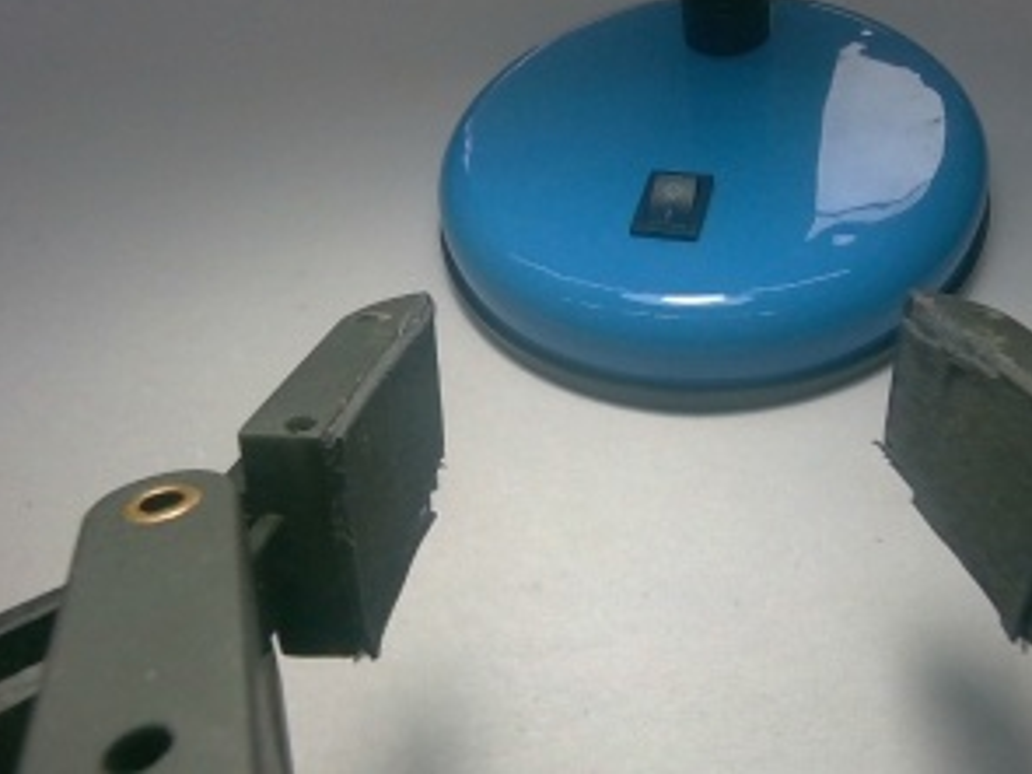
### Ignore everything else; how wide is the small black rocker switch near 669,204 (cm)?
Looks like 1.4 cm.

